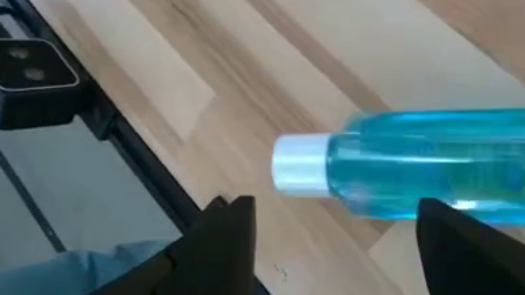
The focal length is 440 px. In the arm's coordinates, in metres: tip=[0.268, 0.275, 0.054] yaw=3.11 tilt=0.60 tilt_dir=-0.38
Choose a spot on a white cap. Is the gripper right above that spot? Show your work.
White cap: at (299, 172)
Where the gripper would land: (392, 180)
Error right in the picture ≈ -0.032 m
Error up in the picture ≈ -0.001 m
Picture right, in the arm's axes = (cos(yaw), sin(yaw)) = (cos(3.11), sin(3.11)) = (-1.000, 0.032)
Picture up, in the arm's axes = (-sin(yaw), cos(yaw)) = (-0.032, -1.000)
Move = error right * picture right + error up * picture up = -0.032 * (-1.000, 0.032) + (-0.001) * (-0.032, -1.000) = (0.032, 0.000) m
Target = tip + move = (0.268, 0.275) + (0.032, 0.000) = (0.300, 0.275) m
Distance to move = sqrt(0.032^2 + 0.000^2) = 0.032 m
Lined up (within 0.02 m)? 0.032 >= 0.02, so no
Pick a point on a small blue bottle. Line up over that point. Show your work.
Small blue bottle: at (476, 159)
Where the gripper would land: (392, 180)
Error right in the picture ≈ 0.025 m
Error up in the picture ≈ 0.009 m
Picture right, in the arm's axes = (cos(yaw), sin(yaw)) = (cos(3.11), sin(3.11)) = (-1.000, 0.032)
Picture up, in the arm's axes = (-sin(yaw), cos(yaw)) = (-0.032, -1.000)
Move = error right * picture right + error up * picture up = 0.025 * (-1.000, 0.032) + 0.009 * (-0.032, -1.000) = (-0.025, -0.008) m
Target = tip + move = (0.268, 0.275) + (-0.025, -0.008) = (0.243, 0.267) m
Distance to move = sqrt((-0.025)^2 + (-0.008)^2) = 0.026 m
Lined up already (within 0.02 m)? 0.026 >= 0.02, so no
